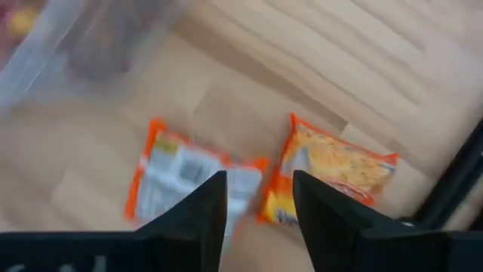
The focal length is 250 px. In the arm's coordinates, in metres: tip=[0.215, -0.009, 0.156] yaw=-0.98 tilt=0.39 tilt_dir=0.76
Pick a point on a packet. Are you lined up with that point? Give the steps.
Packet: pixel (355, 169)
Where the gripper would land: (260, 157)
Error right in the image ≈ 0.095 m
Error up in the image ≈ -0.011 m
Image right, in the arm's axes = (cos(yaw), sin(yaw)) = (cos(-0.98), sin(-0.98)) = (0.557, -0.830)
Image up, in the arm's axes = (-sin(yaw), cos(yaw)) = (0.830, 0.557)
Move = error right · image right + error up · image up = 0.095 · (0.557, -0.830) + (-0.011) · (0.830, 0.557) = (0.044, -0.085) m
Goal = tip + move = (0.215, -0.009) + (0.044, -0.085) = (0.259, -0.094) m
Length of the move = √(0.044² + (-0.085)²) = 0.096 m
Lined up (within 0.02 m)? 0.096 ≥ 0.02, so no
